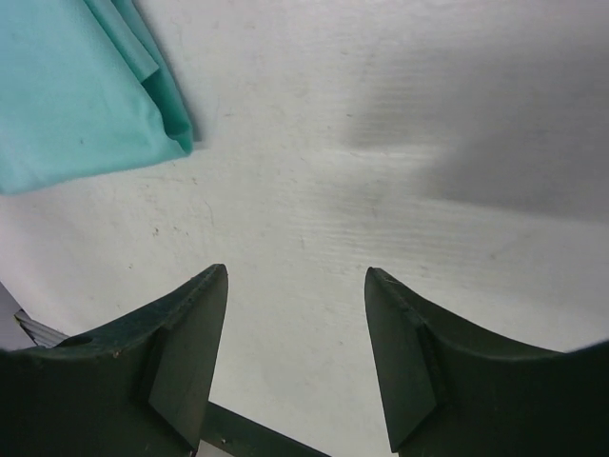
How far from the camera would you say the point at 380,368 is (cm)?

12.1 centimeters.

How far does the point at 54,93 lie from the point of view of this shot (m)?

0.200 meters.

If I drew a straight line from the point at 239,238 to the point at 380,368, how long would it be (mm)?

150 millimeters.

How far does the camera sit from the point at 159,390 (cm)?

7.8 centimeters.

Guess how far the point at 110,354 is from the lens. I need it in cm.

6.1 centimeters.

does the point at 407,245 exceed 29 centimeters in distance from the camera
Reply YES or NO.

NO.

